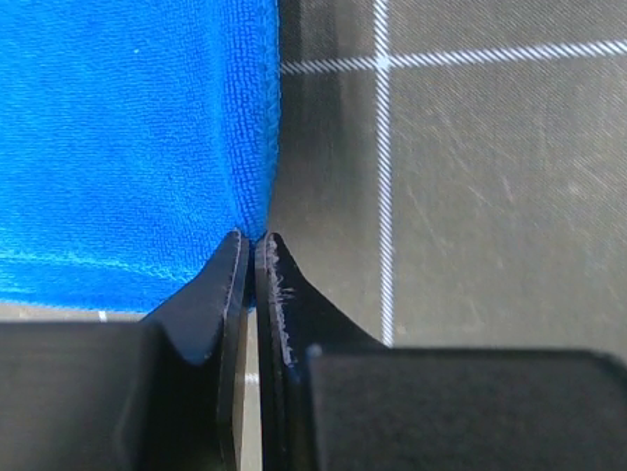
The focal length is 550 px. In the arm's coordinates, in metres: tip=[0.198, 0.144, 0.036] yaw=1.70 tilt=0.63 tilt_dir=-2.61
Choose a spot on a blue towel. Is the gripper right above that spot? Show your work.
Blue towel: at (46, 77)
Where the gripper would land: (254, 245)
Error right in the picture: about -0.072 m
Error up in the picture: about 0.042 m
Picture right, in the arm's axes = (cos(yaw), sin(yaw)) = (cos(1.70), sin(1.70)) = (-0.129, 0.992)
Picture up, in the arm's axes = (-sin(yaw), cos(yaw)) = (-0.992, -0.129)
Move = error right * picture right + error up * picture up = -0.072 * (-0.129, 0.992) + 0.042 * (-0.992, -0.129) = (-0.032, -0.077) m
Target = tip + move = (0.198, 0.144) + (-0.032, -0.077) = (0.166, 0.067) m
Length of the move = sqrt((-0.032)^2 + (-0.077)^2) = 0.083 m
Lined up (within 0.02 m)? 0.083 >= 0.02, so no
